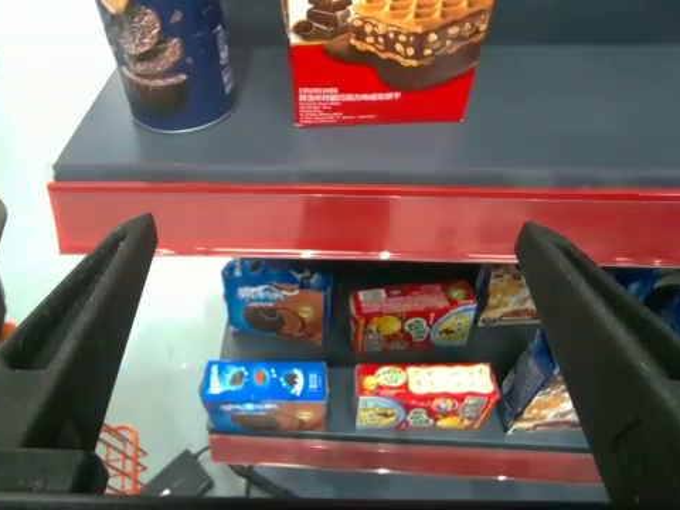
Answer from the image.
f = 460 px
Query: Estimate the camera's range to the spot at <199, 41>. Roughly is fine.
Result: Depth: 22 centimeters.
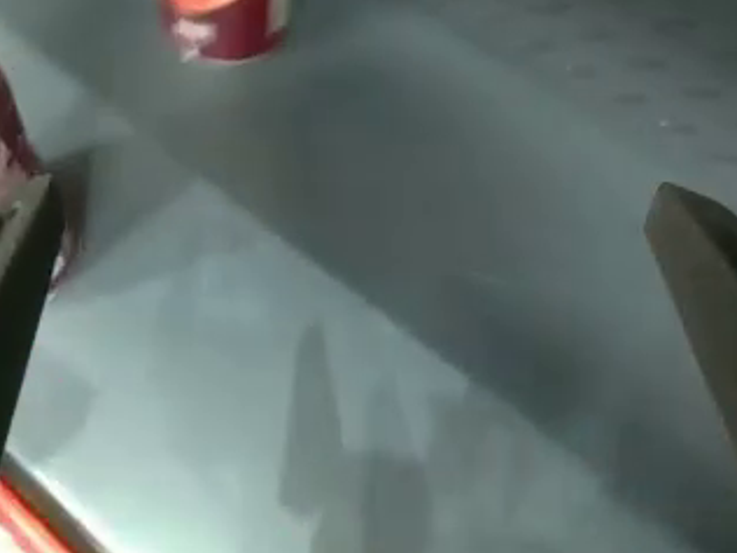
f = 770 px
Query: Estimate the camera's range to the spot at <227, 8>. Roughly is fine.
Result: Depth: 35 centimeters.
